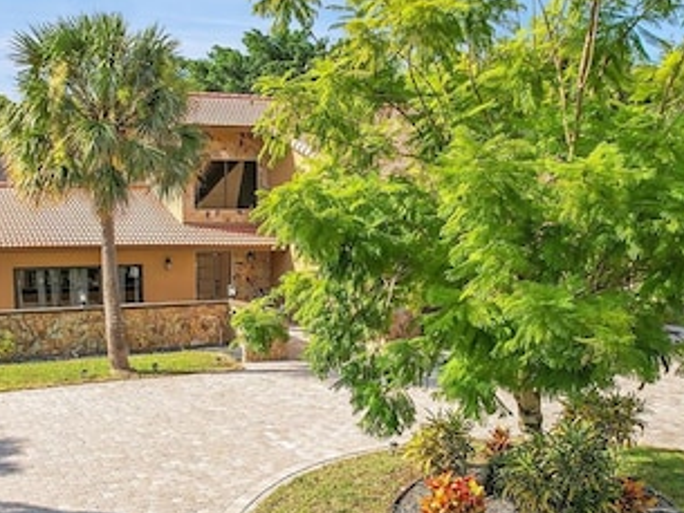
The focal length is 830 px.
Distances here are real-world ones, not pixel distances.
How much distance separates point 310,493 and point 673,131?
249 inches

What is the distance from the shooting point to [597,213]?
22.9ft

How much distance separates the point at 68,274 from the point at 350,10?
724 inches

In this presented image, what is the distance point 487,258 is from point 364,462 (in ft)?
20.1

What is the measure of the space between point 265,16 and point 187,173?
1007 centimetres

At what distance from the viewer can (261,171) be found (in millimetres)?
29523

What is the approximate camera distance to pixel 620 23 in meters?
9.32

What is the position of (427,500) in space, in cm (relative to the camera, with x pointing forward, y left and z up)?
(958, -101, -289)

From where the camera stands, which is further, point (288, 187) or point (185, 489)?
point (185, 489)

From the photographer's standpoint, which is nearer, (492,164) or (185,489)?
(492,164)

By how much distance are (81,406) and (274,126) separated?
29.0 feet

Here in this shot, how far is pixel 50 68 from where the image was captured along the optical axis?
1856 centimetres

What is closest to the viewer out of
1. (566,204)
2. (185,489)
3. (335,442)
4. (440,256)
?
(566,204)

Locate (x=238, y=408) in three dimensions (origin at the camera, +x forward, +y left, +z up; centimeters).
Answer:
(1598, 203, -300)

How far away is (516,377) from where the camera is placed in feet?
25.7

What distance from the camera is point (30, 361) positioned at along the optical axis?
21.5 m

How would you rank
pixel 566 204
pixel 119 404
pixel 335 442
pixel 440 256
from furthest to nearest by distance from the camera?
pixel 119 404 → pixel 335 442 → pixel 440 256 → pixel 566 204

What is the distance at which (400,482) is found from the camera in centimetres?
1121

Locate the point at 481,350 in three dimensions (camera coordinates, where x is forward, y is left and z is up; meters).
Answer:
(7.69, -1.29, -0.88)

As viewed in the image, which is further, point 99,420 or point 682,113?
point 99,420

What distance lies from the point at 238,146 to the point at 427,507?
21227mm

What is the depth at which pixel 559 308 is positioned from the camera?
679 cm

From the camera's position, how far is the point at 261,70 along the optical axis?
5040cm
